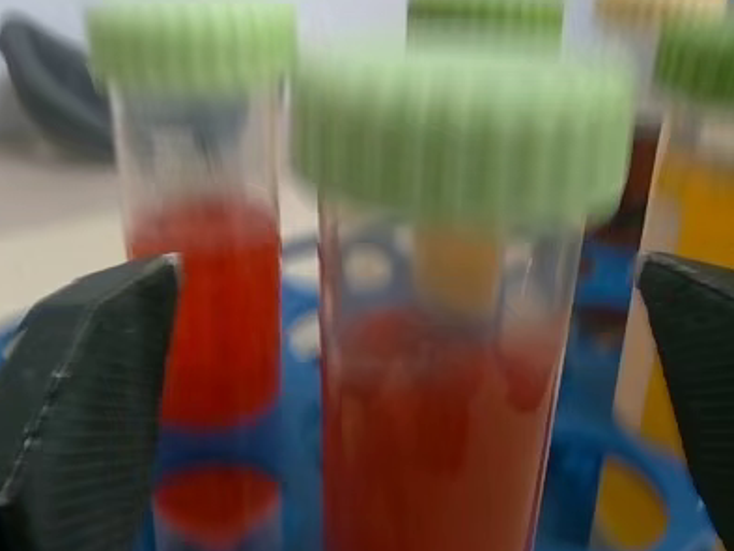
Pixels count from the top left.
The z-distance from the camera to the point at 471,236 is 7.6 cm.
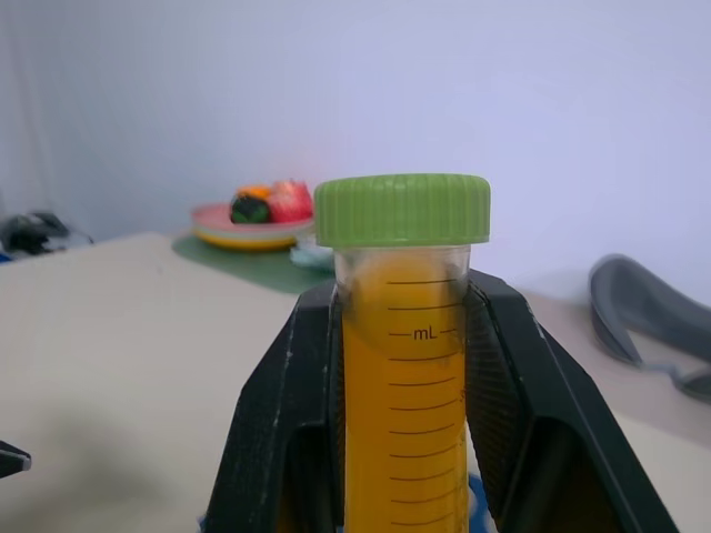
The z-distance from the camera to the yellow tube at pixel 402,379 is 8.4 cm.
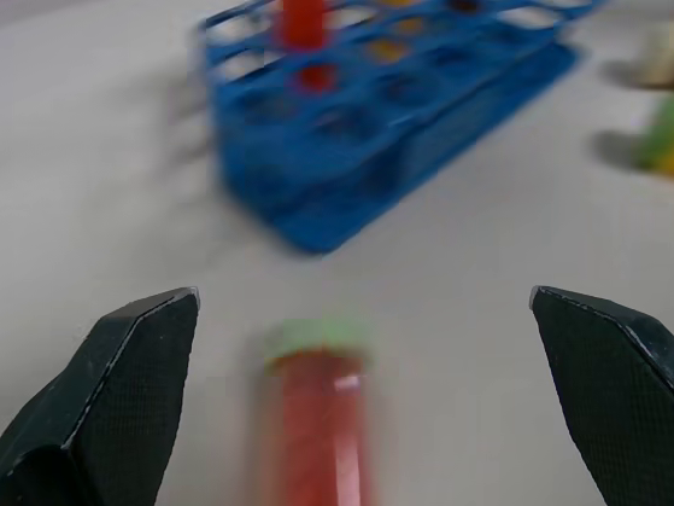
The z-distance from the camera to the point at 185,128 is 26.2 cm.
